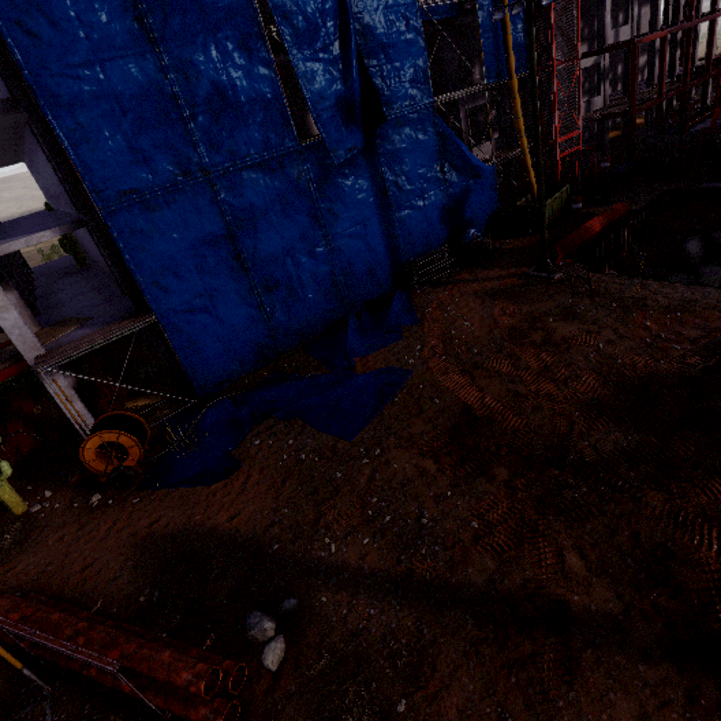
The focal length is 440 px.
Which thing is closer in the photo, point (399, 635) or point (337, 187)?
point (399, 635)

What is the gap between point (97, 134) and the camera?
13757mm

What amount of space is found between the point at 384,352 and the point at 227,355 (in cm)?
660

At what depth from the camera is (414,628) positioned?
28.6 ft

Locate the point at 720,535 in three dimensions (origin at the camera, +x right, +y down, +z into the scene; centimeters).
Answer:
(704, 342, 857)

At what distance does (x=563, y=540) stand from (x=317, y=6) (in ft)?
64.4

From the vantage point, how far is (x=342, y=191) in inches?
764

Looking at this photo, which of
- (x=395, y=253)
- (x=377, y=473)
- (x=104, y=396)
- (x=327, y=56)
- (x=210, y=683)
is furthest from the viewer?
(x=395, y=253)

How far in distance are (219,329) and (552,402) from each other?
12.8 m

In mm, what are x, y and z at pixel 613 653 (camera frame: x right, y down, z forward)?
(4322, 4975, 7586)

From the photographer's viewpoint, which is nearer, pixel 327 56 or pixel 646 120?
pixel 327 56

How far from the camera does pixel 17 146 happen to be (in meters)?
24.2

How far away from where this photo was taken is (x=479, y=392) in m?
14.1

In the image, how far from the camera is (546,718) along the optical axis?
7053mm

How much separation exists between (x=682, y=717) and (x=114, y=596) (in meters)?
11.9

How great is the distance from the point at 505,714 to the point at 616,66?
50.4 meters

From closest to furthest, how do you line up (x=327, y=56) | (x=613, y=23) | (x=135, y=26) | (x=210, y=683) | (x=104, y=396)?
(x=210, y=683) < (x=135, y=26) < (x=327, y=56) < (x=104, y=396) < (x=613, y=23)

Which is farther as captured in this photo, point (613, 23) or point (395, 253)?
point (613, 23)

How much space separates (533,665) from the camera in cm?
767

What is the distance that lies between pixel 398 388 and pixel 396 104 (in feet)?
44.5

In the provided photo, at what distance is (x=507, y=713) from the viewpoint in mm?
7241

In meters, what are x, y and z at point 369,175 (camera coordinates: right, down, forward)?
(0.43, -8.63, 20.00)

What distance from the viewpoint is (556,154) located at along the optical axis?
2614cm
